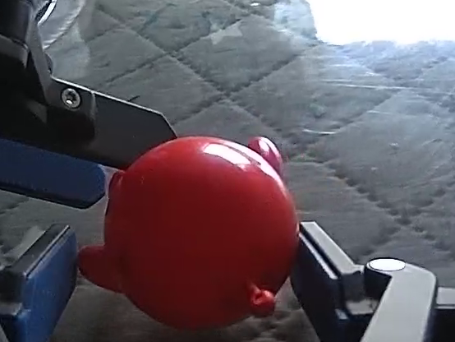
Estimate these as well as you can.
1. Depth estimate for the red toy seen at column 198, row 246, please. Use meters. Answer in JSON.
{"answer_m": 0.117}
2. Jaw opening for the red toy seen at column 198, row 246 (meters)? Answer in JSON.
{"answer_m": 0.040}
